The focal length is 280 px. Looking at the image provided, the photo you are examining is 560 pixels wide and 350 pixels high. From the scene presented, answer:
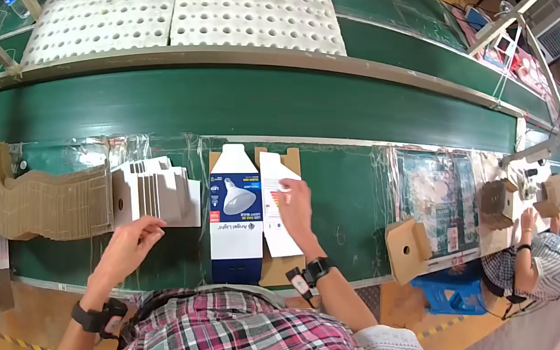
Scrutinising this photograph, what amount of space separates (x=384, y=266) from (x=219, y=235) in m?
0.479

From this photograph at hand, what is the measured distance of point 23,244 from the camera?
1.655 ft

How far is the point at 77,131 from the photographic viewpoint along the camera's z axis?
60.3 cm

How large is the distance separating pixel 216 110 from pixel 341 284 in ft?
1.699

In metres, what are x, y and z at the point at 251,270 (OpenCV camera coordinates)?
(-0.062, 0.224, 0.628)

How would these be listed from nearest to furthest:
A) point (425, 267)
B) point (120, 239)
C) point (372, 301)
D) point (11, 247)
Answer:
point (120, 239) → point (11, 247) → point (425, 267) → point (372, 301)

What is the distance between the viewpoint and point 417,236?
74.9cm

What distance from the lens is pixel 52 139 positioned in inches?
22.82

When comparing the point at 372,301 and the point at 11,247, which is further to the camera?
the point at 372,301

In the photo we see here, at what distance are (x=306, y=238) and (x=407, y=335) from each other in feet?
0.887

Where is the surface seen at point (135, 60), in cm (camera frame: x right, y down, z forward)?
(-38.2, -32.1, 63.9)

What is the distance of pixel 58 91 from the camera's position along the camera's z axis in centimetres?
58.9

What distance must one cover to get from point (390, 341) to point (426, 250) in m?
0.537

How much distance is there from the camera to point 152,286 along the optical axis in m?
0.585

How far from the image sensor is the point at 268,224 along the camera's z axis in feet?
2.105

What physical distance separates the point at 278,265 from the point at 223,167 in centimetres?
27.4

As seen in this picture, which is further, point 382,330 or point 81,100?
point 81,100

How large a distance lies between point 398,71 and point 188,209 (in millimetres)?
779

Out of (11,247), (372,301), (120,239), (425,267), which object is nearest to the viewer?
(120,239)

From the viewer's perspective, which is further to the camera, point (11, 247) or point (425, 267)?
point (425, 267)

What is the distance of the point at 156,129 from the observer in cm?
66.5

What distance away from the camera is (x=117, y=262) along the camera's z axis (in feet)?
1.086

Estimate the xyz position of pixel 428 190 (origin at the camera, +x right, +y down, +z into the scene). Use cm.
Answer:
(49.9, 4.7, 83.1)
